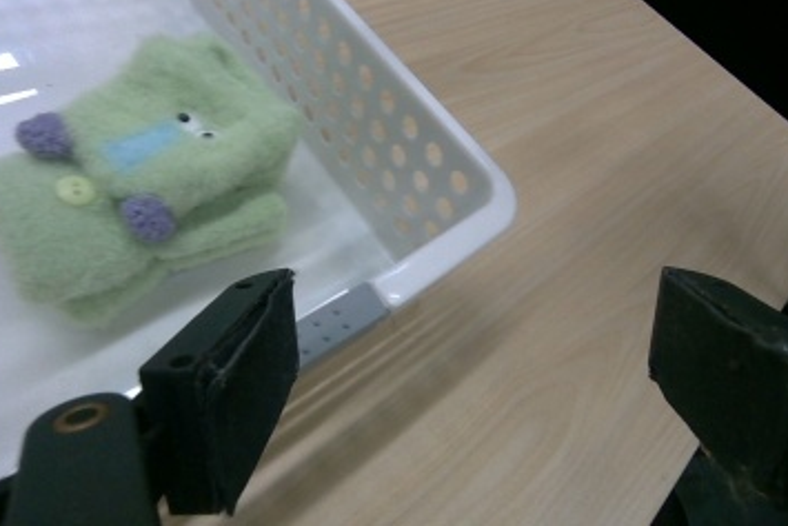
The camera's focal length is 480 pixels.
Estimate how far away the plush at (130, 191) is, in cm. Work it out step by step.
Physical size ≈ 10.9 cm
Endpoints: (12, 271), (276, 95)
Size in pixels = √((276 − 12)² + (271 − 95)²) = 317 px
Distance = focal length × physical size ÷ size in pixels = 480 × 10.9 ÷ 317 = 16.5 cm
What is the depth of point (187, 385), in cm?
6.1
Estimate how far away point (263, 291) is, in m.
0.084
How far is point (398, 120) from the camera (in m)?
0.189
